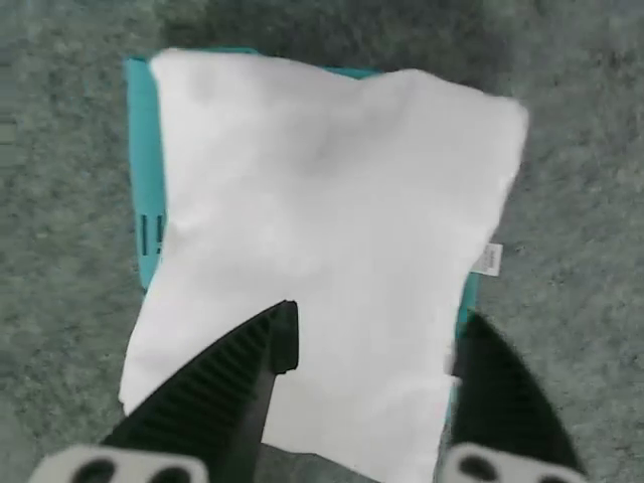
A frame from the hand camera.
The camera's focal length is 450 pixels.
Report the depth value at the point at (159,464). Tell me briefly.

Looks like 7.3 centimetres.

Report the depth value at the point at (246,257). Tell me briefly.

Looks like 17.6 centimetres.

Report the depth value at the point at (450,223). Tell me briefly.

Looks like 17.3 centimetres.

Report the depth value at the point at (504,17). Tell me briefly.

Looks like 19.6 centimetres.

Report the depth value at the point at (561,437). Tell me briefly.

Looks like 8.3 centimetres.

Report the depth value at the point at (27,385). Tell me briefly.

Looks like 22.8 centimetres.

